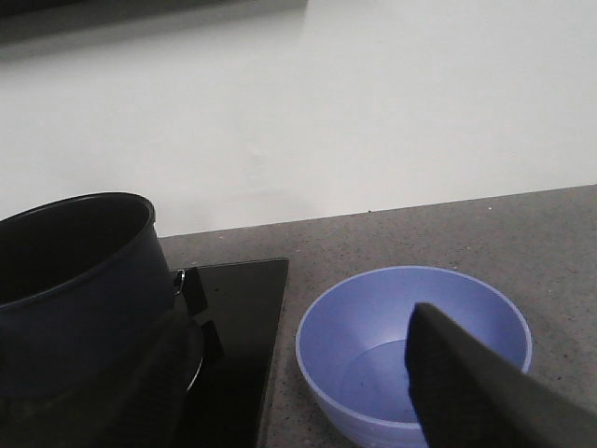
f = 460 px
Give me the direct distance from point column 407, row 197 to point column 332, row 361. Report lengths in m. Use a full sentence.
As the crow flies, point column 407, row 197 to point column 332, row 361 is 0.313 meters.
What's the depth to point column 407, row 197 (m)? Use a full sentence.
Measured from the camera, point column 407, row 197 is 0.611 meters away.
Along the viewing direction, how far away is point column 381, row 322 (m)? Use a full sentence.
Relative to the camera, point column 381, row 322 sits at a depth of 0.379 meters.
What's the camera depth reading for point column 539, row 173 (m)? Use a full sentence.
The z-distance from the camera to point column 539, row 173 is 0.588 meters.
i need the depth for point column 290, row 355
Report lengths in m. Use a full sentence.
In camera coordinates, point column 290, row 355 has a depth of 0.404 meters.
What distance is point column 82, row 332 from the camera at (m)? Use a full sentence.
The distance from the camera to point column 82, row 332 is 0.304 meters.
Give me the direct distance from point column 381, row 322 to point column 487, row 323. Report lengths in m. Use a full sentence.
The distance of point column 381, row 322 from point column 487, row 323 is about 0.085 meters.
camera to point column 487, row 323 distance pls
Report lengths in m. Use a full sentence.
Point column 487, row 323 lies at roughly 0.327 meters from the camera.
